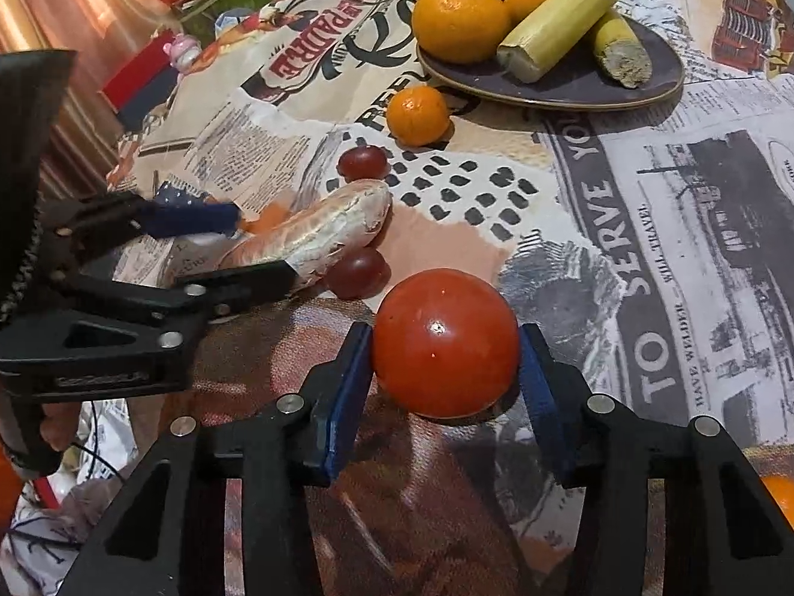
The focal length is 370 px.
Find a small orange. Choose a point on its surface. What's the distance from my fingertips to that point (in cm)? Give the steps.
Where the fingertips would meet: at (444, 345), depth ≈ 12.9 cm
Small orange: at (419, 115), depth ≈ 19.7 cm
Ahead = object depth − fingertip depth = 19.7 − 12.9 = 6.8 cm
Right of the fingertips ≈ -1.3 cm
Down from the fingertips ≈ -10.8 cm
Straight-line distance = √(ahead² + right² + down²) = √(6.8² + (-1.3)² + (-10.8)²) = 12.8 cm
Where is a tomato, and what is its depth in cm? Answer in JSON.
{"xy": [446, 350], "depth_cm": 10.1}
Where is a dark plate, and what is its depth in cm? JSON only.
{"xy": [650, 86], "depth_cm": 19.5}
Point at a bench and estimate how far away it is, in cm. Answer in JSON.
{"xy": [752, 219], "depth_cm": 14.4}
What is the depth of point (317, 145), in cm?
23.4
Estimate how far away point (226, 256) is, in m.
0.167
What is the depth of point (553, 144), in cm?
18.9
